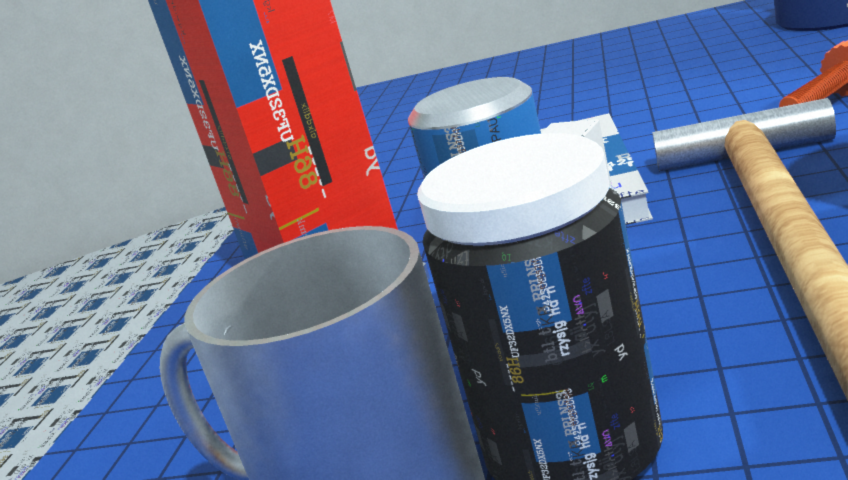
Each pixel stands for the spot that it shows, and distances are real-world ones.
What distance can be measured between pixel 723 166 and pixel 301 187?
0.273m

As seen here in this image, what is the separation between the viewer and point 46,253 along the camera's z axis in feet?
10.863

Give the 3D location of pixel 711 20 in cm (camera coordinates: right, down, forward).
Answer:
(30.8, -23.5, 93.6)

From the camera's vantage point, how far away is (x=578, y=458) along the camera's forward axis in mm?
307

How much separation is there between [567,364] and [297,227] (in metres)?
0.268

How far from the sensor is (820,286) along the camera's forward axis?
0.366 metres

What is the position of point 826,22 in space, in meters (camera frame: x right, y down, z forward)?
(0.363, -0.196, 0.787)

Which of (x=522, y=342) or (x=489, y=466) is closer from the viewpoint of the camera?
(x=522, y=342)

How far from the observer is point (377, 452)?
0.277m

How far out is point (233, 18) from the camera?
479 mm

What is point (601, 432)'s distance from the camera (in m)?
0.305

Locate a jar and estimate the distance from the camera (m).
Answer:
(543,309), 0.284 m

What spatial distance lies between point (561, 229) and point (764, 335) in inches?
6.19

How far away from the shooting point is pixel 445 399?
0.296m

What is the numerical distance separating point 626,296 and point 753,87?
1.530 feet

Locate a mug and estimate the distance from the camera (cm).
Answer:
[327,375], 26.4 cm

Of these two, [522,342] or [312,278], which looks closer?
[522,342]

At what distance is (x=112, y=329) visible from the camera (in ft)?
8.569

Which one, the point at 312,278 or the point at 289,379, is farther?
the point at 312,278
